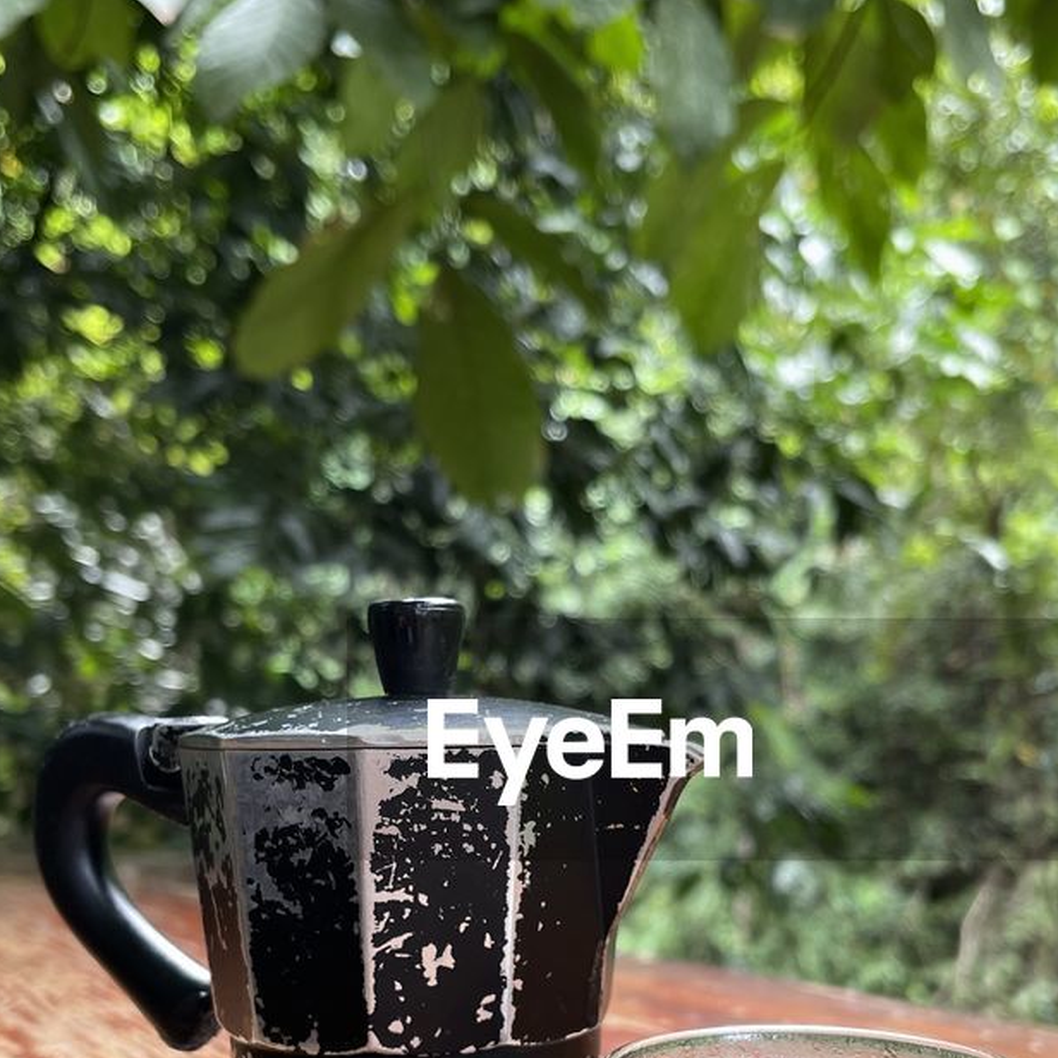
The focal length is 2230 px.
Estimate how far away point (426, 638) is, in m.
0.40
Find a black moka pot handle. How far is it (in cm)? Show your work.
Location: (91, 876)
Opposite edges: (86, 722), (170, 1043)
Span in the image = sqrt((170 - 86)^2 + (1043 - 722)^2) = 332 px
True span ≈ 6.3 cm
Distance = focal length * true span / span in the image = 2230 * 6.3 / 332 = 42.3 cm
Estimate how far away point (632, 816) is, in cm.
39.8
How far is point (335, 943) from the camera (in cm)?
38.0
